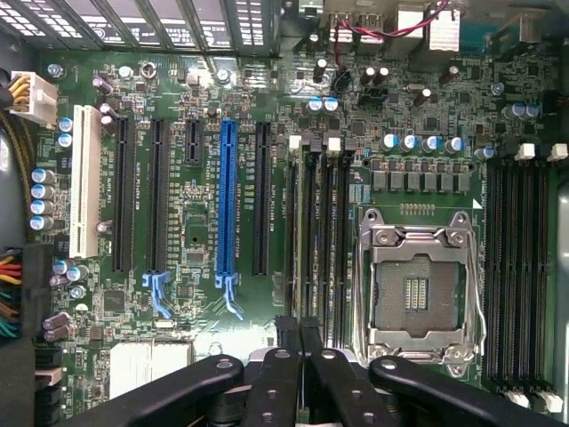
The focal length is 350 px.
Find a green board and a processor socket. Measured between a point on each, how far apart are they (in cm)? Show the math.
Green board: pixel (187, 232), depth ≈ 21.0 cm
Processor socket: pixel (418, 285), depth ≈ 21.2 cm
Gap in the image plane ≈ 14.3 cm
Depth gap = 21.2 − 21.0 = 0.2 cm
Straight-line distance = √(gap in the image plane² + depth gap²) = √(14.3² + 0.2²) = 14.3 cm
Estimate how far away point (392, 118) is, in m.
0.21
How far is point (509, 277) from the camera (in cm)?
21.4
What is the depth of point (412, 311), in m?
0.21
